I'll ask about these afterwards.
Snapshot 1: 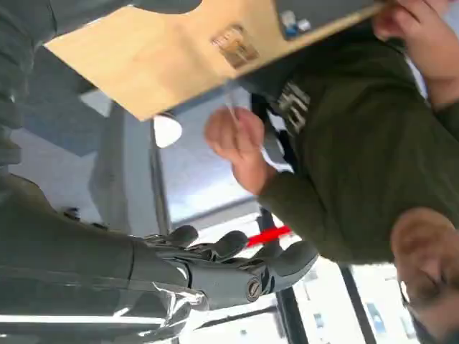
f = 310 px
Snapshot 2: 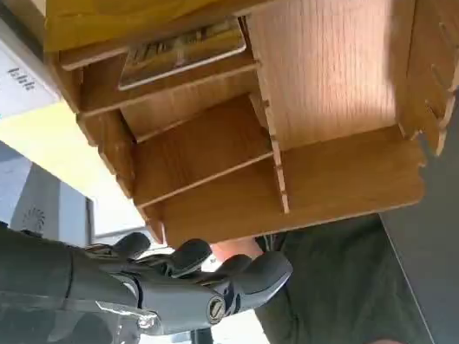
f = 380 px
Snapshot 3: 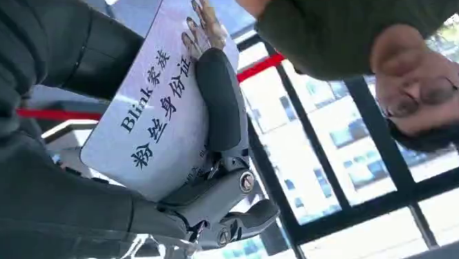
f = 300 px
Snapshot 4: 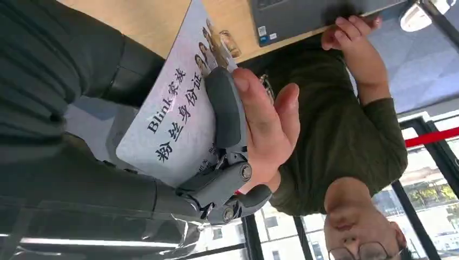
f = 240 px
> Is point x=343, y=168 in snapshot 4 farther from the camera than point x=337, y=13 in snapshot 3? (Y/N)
N
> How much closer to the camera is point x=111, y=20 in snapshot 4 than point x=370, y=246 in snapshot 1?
0.169 metres
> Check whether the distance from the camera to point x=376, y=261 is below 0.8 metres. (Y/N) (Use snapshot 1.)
Y
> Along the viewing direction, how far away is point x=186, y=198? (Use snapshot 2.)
Approximately 0.300 metres
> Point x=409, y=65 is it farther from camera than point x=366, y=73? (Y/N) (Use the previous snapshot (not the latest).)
N
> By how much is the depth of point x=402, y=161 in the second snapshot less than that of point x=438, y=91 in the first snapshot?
0.335 metres
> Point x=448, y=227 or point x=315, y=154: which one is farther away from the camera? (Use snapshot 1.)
Point x=315, y=154
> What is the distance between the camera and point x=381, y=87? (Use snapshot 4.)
Approximately 0.640 metres
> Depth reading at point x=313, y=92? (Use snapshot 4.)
Approximately 0.702 metres
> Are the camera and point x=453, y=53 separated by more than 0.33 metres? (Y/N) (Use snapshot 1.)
Y
